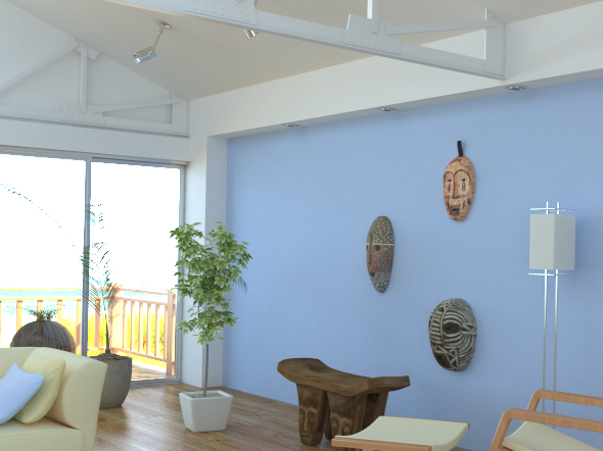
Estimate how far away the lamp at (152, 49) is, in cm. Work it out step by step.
Endpoints: (167, 22), (136, 63)
True size: about 37.5 cm
Size in pixels = sqrt((167 - 136)^2 + (63 - 22)^2) = 51 px
Focal length: about 910 px
Depth = focal length * true size / size in pixels = 910 * 37.5 / 51 = 669.1 cm
